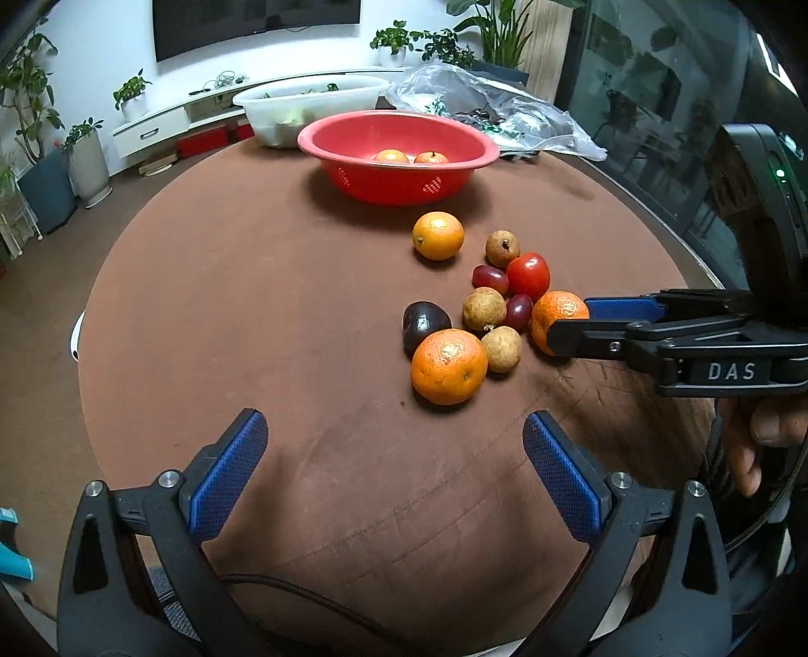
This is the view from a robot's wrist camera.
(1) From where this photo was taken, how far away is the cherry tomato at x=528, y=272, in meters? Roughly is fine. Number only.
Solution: 0.19
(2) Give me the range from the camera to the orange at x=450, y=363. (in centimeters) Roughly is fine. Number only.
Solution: 14
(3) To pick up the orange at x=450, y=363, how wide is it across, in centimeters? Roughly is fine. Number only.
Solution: 4
